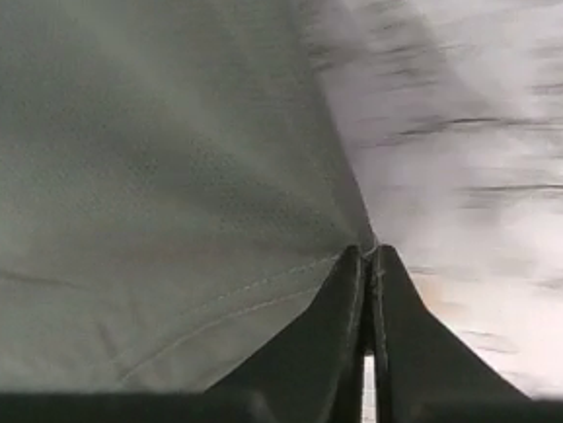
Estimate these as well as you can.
Operator: How far is the surface at (310, 186) from the grey cloth seen at (28, 76)? [cm]
Robot: About 7.1 cm.
Operator: How far is the surface at (324, 151) from the surface at (530, 121)? [cm]
Robot: About 4.7 cm.
Operator: How far is the surface at (316, 371) from the surface at (302, 225)? [cm]
Robot: About 10.2 cm.
Operator: How far is the surface at (250, 277) from the surface at (322, 137)? [cm]
Robot: About 4.5 cm.
